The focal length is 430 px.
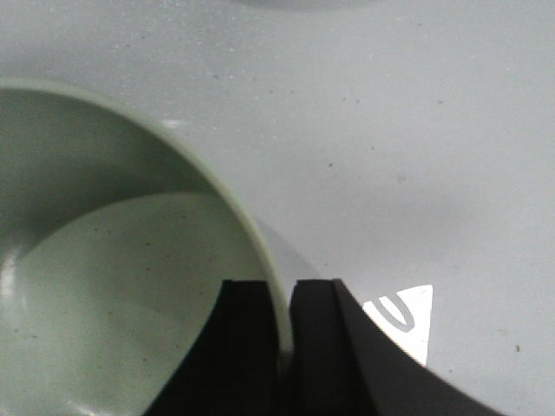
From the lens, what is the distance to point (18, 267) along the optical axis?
0.16m

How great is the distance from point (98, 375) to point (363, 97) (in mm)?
138

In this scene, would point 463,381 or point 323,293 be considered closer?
point 323,293

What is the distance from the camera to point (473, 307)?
0.515 feet

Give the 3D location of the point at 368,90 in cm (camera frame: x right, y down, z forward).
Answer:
(3.4, -3.8, 15.3)

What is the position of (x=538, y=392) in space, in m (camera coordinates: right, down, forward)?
(0.098, 0.072, 0.158)

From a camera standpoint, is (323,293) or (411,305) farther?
(411,305)

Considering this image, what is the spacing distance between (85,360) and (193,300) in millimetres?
45

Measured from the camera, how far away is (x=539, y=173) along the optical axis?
5.99 inches

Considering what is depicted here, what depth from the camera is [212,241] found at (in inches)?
6.07

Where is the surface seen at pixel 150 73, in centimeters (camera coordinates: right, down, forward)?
(-4.5, -4.5, 15.6)

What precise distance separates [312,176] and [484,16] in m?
0.08

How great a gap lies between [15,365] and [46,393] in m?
0.01

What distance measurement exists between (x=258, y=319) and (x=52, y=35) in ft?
0.43

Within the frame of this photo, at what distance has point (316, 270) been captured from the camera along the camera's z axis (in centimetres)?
15.9

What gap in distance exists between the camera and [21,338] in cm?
15.5

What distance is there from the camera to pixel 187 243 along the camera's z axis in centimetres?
15.5

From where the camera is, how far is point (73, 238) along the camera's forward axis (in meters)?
0.16

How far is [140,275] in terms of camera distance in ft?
0.51

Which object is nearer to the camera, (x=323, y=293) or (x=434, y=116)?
(x=323, y=293)

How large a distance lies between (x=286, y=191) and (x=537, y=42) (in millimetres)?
101
